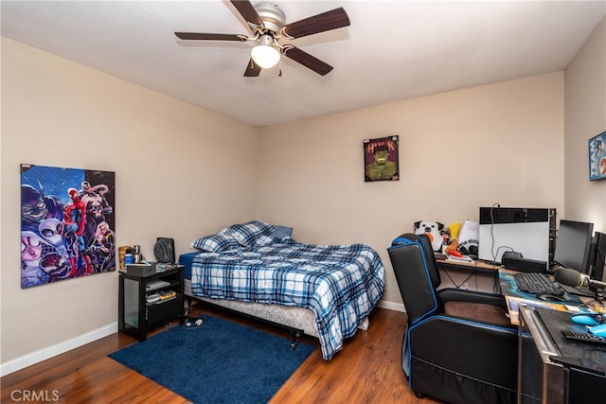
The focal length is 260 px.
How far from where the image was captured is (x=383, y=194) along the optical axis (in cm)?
352

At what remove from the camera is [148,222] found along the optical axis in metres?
3.03

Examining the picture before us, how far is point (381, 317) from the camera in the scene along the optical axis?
3.16 metres

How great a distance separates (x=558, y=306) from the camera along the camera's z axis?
54.9 inches

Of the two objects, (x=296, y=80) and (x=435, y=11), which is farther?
(x=296, y=80)

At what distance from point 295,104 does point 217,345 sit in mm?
2949

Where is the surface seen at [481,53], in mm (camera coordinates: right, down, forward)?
(1559, -1298, 2299)

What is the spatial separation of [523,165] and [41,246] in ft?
15.2

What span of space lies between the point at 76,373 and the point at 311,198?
3.14 meters

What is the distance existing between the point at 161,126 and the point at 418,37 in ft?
9.48

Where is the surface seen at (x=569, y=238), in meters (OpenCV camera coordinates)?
(1.86, 0.26, 1.84)

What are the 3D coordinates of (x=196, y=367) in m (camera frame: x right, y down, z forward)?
(-0.87, 1.35, 2.14)

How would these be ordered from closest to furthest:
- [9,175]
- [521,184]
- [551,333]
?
[551,333]
[9,175]
[521,184]

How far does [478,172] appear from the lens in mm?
2975

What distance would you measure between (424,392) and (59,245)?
3.16m

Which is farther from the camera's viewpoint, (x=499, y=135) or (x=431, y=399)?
(x=499, y=135)

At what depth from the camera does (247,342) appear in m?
2.55

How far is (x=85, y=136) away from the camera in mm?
2543

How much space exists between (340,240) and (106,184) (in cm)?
289

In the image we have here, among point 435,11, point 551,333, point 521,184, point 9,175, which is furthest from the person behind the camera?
point 521,184

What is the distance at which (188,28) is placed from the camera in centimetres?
198

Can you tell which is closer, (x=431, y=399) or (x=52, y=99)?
(x=431, y=399)

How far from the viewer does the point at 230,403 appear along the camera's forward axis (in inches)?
69.6
